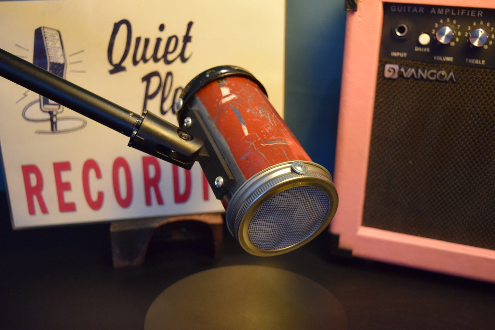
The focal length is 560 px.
Input: I'm about to grab the beer can microphone at (256, 163). How wide is it?
Output: 6.5 cm.
Input: How long is the vangoa logo please?
Output: 5.5 cm.
